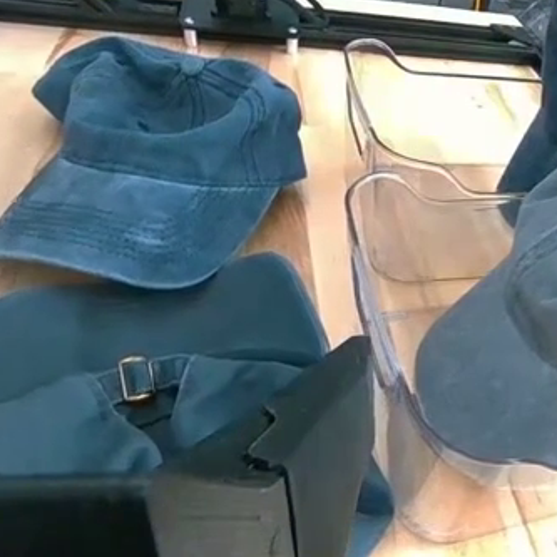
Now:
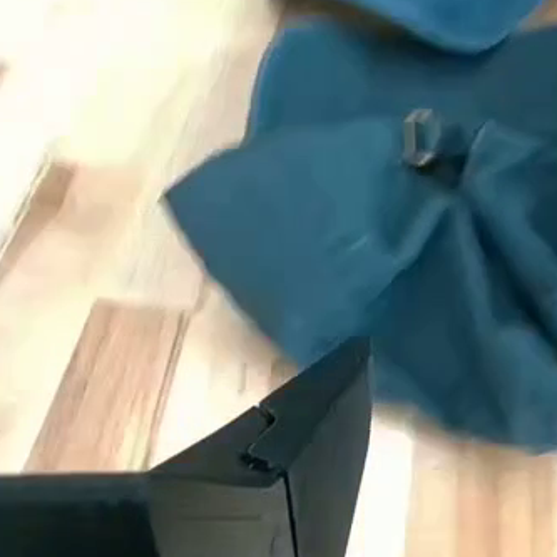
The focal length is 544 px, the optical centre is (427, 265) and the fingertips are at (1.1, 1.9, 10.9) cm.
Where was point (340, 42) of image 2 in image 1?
[53, 300]
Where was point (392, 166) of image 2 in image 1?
[94, 417]
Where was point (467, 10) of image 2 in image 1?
[177, 256]
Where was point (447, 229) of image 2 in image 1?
[142, 464]
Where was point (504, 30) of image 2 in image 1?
[213, 265]
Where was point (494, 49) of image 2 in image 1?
[206, 282]
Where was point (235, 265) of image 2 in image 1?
out of view
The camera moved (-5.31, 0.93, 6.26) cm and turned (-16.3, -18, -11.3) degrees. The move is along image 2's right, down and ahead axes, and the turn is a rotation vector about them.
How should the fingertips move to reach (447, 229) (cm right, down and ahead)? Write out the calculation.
In image 1: (142, 464)
Lens distortion: small
With the camera's turn undone = (142, 464) rotated by (16.3, 18, 11.3) degrees = (328, 255)
Parallax in x = 328 - 447 = -119 px
Pixels from centre = 328 - 427 = -99 px
Depth = (focal length * move right - pixels from centre * move ahead) / parallax = (544 * (-5.31) - (-99) * 6.26) / (-119) = (-2888.64 - (-619.74)) / (-119) = -2268.9 / (-119) = 19.1 cm
Right of the camera = (x - centre x) * depth / focal length = (447 - 427) * 19.1 / 544 = 0.7 cm
Down from the camera = (y - centre y) * depth / focal length = (229 - 265) * 19.1 / 544 = -1.3 cm
From the fingertips = (right, down, depth) - fingertips = (0.7, -1.3, 19.1) - (1.1, 1.9, 10.9) = (-0.4, -3.2, 8.2) cm
Is that point where the fingertips would close? no
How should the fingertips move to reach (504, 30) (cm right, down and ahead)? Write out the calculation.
In image 1: (213, 265)
Lens distortion: small
With the camera's turn undone = (213, 265) rotated by (16.3, 18, 11.3) degrees = (408, 86)
Parallax in x = 408 - 504 = -96 px
Pixels from centre = 408 - 427 = -19 px
Depth = (focal length * move right - pixels from centre * move ahead) / parallax = (544 * (-5.31) - (-19) * 6.26) / (-96) = (-2888.64 - (-118.94)) / (-96) = -2769.7 / (-96) = 28.9 cm
Right of the camera = (x - centre x) * depth / focal length = (504 - 427) * 28.9 / 544 = 4.1 cm
Down from the camera = (y - centre y) * depth / focal length = (30 - 265) * 28.9 / 544 = -12.5 cm
From the fingertips = (right, down, depth) - fingertips = (4.1, -12.5, 28.9) - (1.1, 1.9, 10.9) = (3.0, -14.4, 18.0) cm
Is that point where the fingertips would close? no
